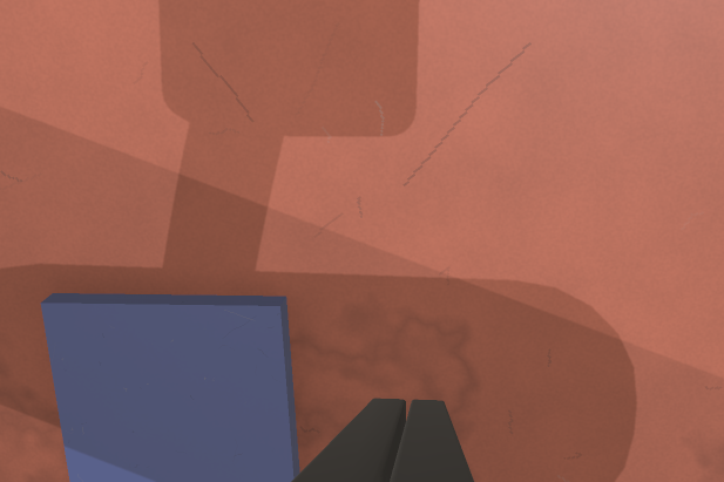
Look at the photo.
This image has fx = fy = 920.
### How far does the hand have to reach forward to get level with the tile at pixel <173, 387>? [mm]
63mm.

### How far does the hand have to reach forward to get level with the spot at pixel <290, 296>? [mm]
66mm.

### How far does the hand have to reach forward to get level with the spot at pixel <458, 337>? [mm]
66mm.

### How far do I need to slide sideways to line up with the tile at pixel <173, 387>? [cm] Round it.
6cm to the left.

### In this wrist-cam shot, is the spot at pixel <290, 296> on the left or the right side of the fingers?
Left.

